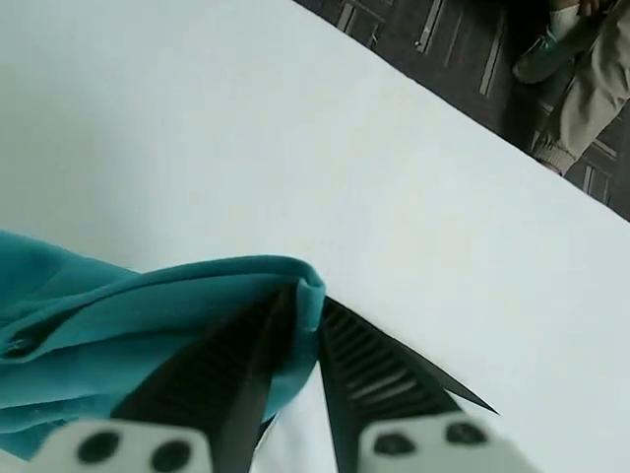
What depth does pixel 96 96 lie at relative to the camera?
0.253 meters

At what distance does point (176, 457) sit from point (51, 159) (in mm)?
221

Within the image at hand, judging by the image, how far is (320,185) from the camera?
29.4 centimetres

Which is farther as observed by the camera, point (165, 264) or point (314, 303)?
point (165, 264)

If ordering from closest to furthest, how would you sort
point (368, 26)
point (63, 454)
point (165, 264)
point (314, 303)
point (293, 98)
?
1. point (63, 454)
2. point (314, 303)
3. point (165, 264)
4. point (293, 98)
5. point (368, 26)

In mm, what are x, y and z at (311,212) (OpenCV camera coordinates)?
(-8, -16, 288)

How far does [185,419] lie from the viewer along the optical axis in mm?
81

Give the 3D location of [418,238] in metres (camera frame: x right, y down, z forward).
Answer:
(0.067, 0.001, 0.314)

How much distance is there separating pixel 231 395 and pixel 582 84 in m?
1.252

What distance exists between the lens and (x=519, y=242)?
0.347 meters

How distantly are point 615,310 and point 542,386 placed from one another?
0.104m

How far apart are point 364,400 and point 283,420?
173 mm

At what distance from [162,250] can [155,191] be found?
0.113ft

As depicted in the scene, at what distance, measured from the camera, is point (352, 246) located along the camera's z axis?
0.294 m

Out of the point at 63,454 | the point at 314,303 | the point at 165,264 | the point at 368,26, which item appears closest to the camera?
the point at 63,454

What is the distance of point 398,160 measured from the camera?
0.320m

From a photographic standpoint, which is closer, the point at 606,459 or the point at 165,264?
the point at 165,264

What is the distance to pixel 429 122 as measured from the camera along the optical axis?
33.6cm

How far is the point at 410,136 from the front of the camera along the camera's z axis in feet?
1.075

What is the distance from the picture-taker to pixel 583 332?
356 mm

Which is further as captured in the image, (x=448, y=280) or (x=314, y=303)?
(x=448, y=280)

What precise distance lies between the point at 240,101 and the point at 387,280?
0.152 m

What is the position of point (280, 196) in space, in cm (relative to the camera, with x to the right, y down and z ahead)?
(-2.8, -2.6, 28.2)
